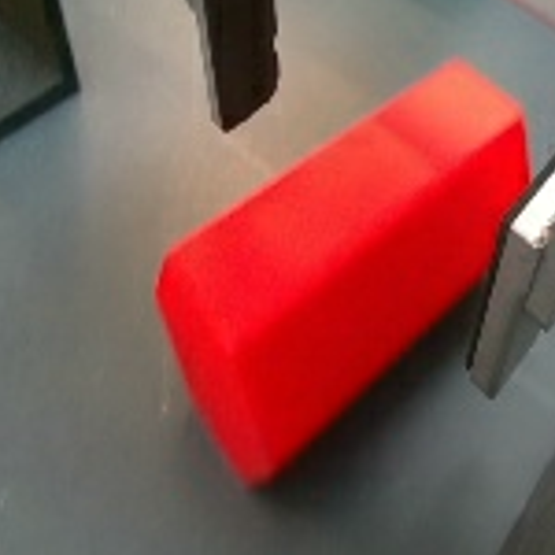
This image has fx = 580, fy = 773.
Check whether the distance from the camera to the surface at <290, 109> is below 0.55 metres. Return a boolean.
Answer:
true
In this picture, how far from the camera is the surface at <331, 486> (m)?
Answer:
roughly 0.149 metres
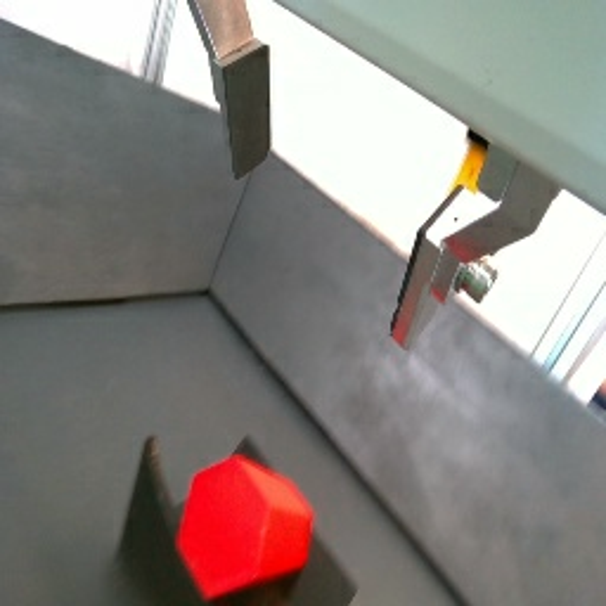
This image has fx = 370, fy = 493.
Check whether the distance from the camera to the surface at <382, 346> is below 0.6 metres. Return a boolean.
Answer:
true
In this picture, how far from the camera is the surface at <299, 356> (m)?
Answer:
roughly 0.445 metres
